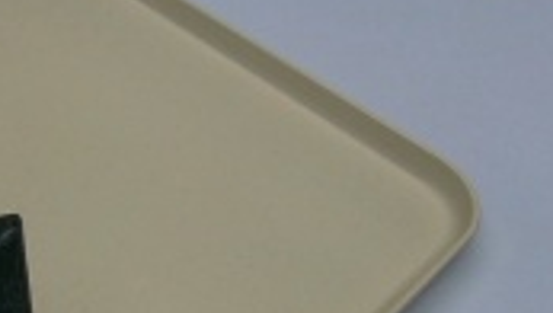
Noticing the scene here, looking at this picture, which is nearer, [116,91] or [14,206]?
[14,206]

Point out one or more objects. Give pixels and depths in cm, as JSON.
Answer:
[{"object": "beige tray", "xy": [14, 138], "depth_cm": 27.8}]

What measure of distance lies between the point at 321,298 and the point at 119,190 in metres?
0.088

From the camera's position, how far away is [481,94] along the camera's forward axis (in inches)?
14.29

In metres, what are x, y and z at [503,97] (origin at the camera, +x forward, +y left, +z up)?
(0.365, -0.119, 0.031)

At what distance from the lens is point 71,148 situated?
0.917 feet

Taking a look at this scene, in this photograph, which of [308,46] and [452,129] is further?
[308,46]

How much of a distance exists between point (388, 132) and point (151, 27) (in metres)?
0.135

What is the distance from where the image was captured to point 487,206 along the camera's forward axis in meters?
0.295

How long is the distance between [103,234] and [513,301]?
152mm

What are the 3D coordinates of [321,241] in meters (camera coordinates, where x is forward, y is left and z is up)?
(0.261, -0.017, -0.032)

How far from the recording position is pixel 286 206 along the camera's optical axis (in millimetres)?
273

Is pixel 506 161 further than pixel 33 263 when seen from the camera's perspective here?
Yes

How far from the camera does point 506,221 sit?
0.952 ft

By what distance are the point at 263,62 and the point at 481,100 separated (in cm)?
11.5

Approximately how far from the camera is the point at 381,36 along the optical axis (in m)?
0.393

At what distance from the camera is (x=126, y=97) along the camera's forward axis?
0.310 m

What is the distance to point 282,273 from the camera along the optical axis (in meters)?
0.247
